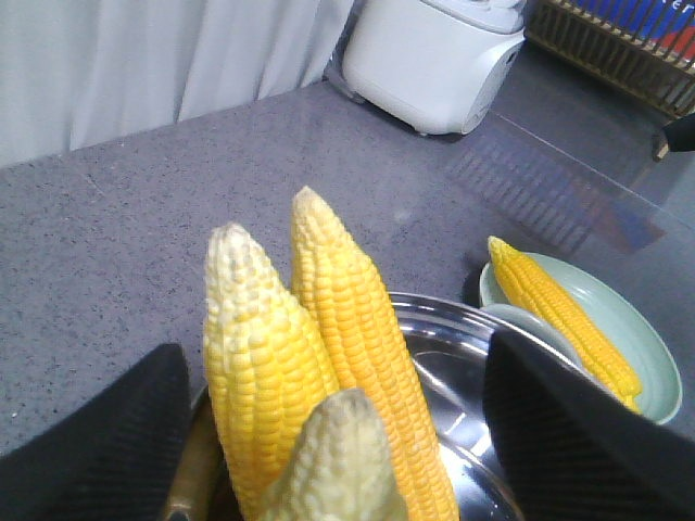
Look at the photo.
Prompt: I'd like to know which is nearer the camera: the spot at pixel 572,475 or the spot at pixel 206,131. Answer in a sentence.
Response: When the spot at pixel 572,475 and the spot at pixel 206,131 are compared by distance to the camera, the closer is the spot at pixel 572,475.

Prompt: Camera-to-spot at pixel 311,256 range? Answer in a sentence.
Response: The spot at pixel 311,256 appears at a camera distance of 0.211 m.

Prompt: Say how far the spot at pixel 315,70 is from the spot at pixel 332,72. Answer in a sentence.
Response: The straight-line distance between the spot at pixel 315,70 and the spot at pixel 332,72 is 0.025 m.

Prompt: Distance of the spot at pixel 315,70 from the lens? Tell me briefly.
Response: The spot at pixel 315,70 sits 0.752 m from the camera.

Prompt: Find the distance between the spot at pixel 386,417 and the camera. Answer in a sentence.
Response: In camera coordinates, the spot at pixel 386,417 has a depth of 0.219 m.

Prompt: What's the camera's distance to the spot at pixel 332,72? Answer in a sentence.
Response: The distance from the camera to the spot at pixel 332,72 is 0.758 m.

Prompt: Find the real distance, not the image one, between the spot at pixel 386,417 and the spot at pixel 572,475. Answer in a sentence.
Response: The vector from the spot at pixel 386,417 to the spot at pixel 572,475 has a length of 0.141 m.

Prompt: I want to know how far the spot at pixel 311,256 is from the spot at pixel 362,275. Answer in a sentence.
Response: From the spot at pixel 311,256 to the spot at pixel 362,275 it is 0.022 m.

